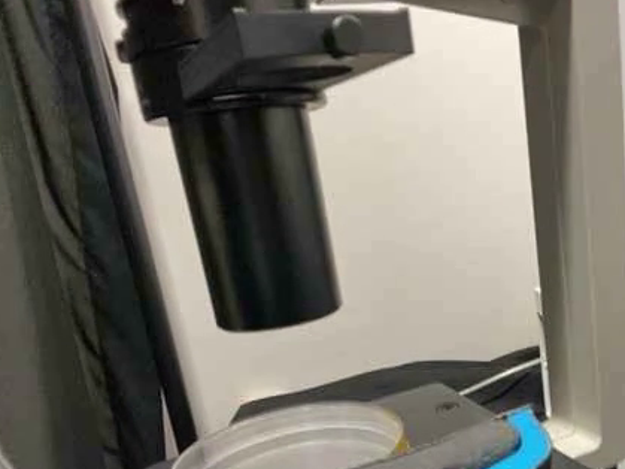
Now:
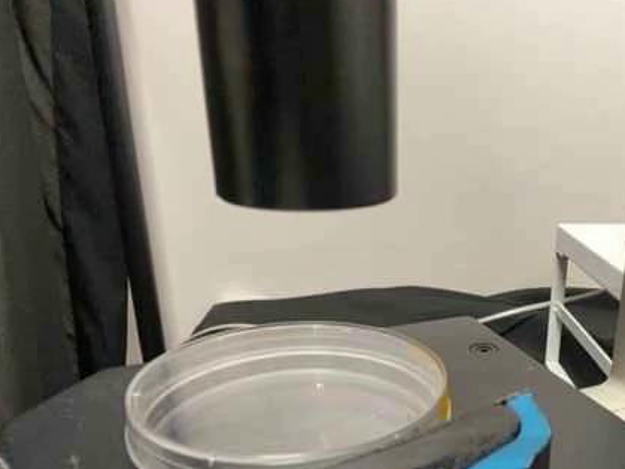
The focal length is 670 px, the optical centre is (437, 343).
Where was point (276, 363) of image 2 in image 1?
[280, 441]
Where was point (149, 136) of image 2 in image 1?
[168, 265]
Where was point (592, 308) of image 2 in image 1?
hidden
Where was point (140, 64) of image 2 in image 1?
[154, 205]
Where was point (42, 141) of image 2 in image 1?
[76, 283]
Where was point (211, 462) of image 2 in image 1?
out of view
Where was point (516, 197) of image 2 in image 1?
[502, 268]
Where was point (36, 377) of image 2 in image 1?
out of view
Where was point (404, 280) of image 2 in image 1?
[411, 357]
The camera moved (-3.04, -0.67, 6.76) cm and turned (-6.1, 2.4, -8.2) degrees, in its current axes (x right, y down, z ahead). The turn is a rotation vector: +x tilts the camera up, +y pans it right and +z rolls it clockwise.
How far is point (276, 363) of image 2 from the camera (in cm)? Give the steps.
Same point in image 1: (280, 441)
Lens distortion: small
Corrected for the turn = (280, 441) rotated by (6.1, -2.4, 8.2) degrees = (244, 345)
Disparity in x = 244 - 276 = -32 px
Pixels from centre = 244 - 437 = -193 px
Depth = (focal length * move right - pixels from centre * move ahead) / disparity = (670 * (-3.04) - (-193) * 6.76) / (-32) = (-2036.8 - (-1304.68)) / (-32) = -732.12 / (-32) = 22.9 cm
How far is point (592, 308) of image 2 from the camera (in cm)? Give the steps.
Same point in image 1: hidden, so can't triangulate
Estimated depth ~ 75.6 cm
